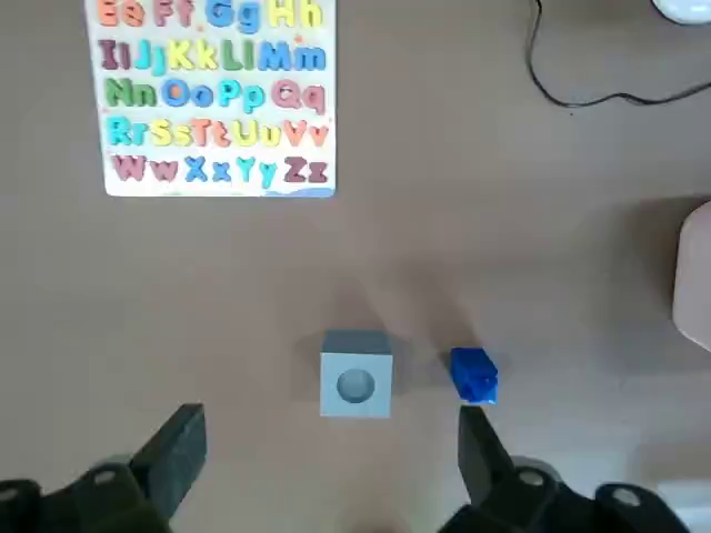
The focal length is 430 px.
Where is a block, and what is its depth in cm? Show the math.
Position in the image: (357, 358)
Edges: (355, 416), (357, 329)
Size in pixels = √((357 − 355)² + (416 − 329)²) = 87 px
Actual size ≈ 11.7 cm
Distance = focal length × actual size / size in pixels = 430 × 11.7 / 87 = 57.8 cm
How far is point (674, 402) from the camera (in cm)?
64.4
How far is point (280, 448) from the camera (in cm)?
66.0
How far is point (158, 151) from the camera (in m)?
0.554
